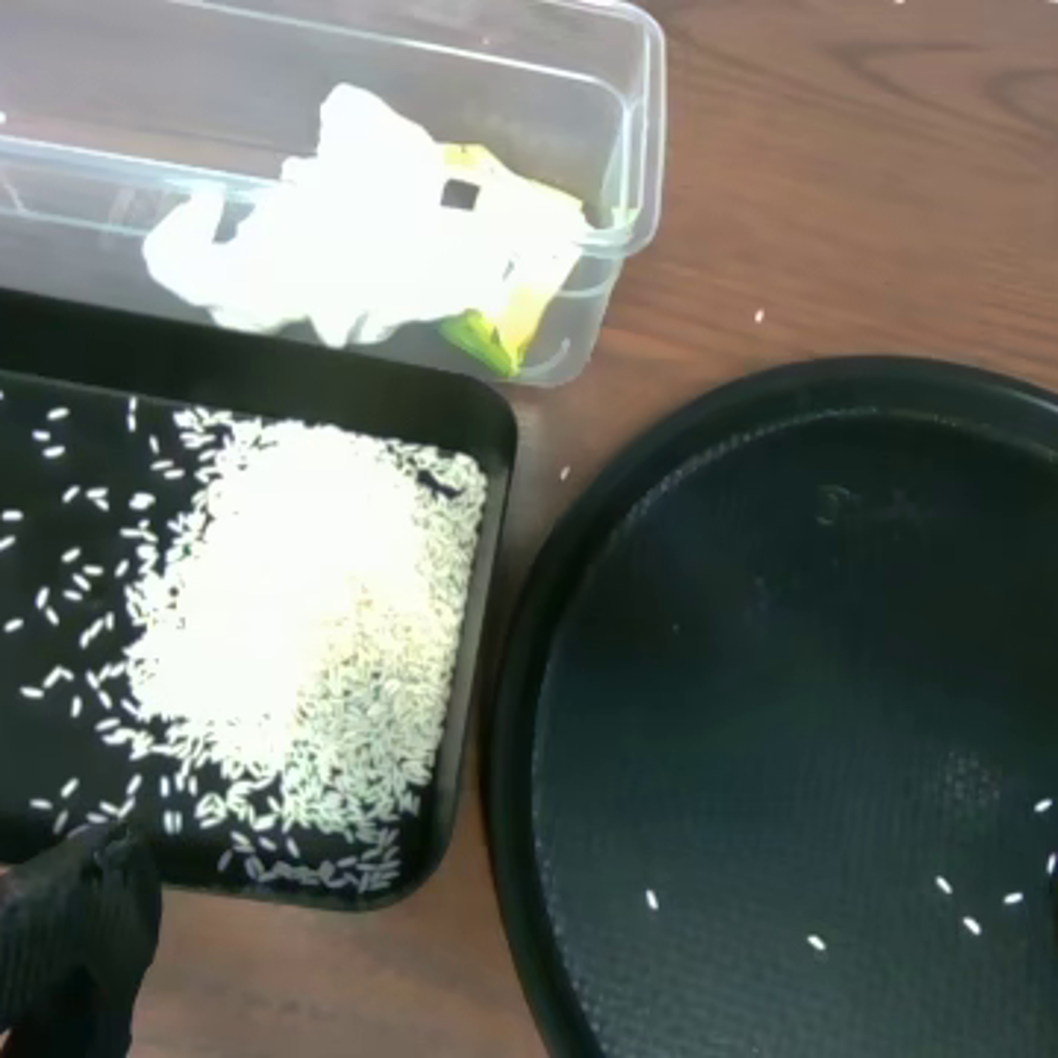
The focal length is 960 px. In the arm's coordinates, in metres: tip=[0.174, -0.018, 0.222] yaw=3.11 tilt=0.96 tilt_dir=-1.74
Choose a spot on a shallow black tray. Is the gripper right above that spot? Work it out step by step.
Shallow black tray: pixel (906, 618)
Spot straight below the gripper: (457, 982)
Gap right in the image ≈ 0.167 m
Gap up in the image ≈ 0.134 m
Image right, in the arm's axes = (cos(yaw), sin(yaw)) = (cos(3.11), sin(3.11)) = (-1.000, 0.032)
Image up, in the arm's axes = (-sin(yaw), cos(yaw)) = (-0.032, -1.000)
Move = gap right × image right + gap up × image up = 0.167 × (-1.000, 0.032) + 0.134 × (-0.032, -1.000) = (-0.171, -0.129) m
Goal = tip + move = (0.174, -0.018) + (-0.171, -0.129) = (0.003, -0.147) m
Distance to move = √((-0.171)² + (-0.129)²) = 0.214 m
Lined up (within 0.02 m)? 0.214 ≥ 0.02, so no
